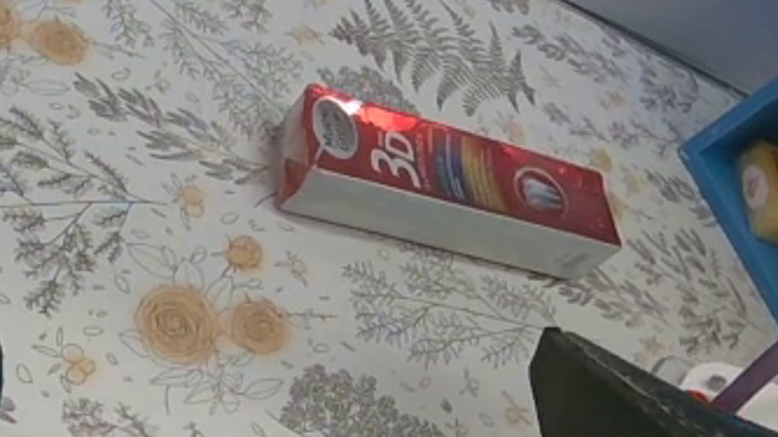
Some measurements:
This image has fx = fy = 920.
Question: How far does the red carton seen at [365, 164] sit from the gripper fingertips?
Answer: 32.5 cm

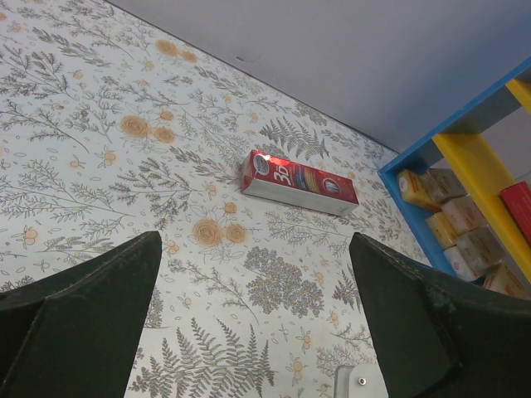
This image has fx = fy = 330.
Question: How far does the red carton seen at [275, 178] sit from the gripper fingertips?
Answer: 33.8 cm

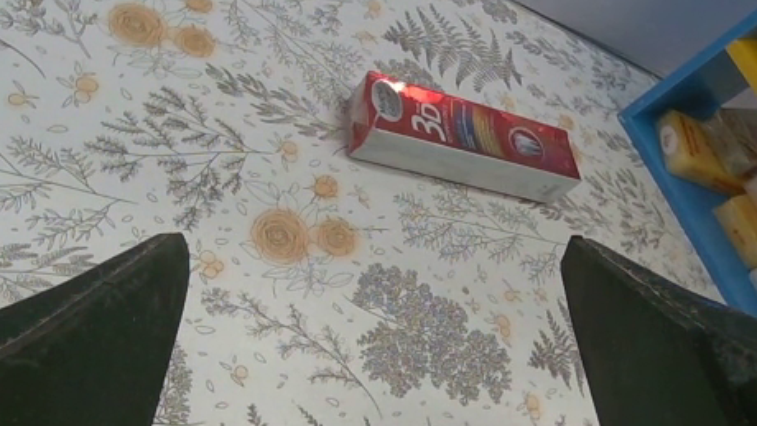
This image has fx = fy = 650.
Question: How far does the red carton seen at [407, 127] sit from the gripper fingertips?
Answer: 33.3 cm

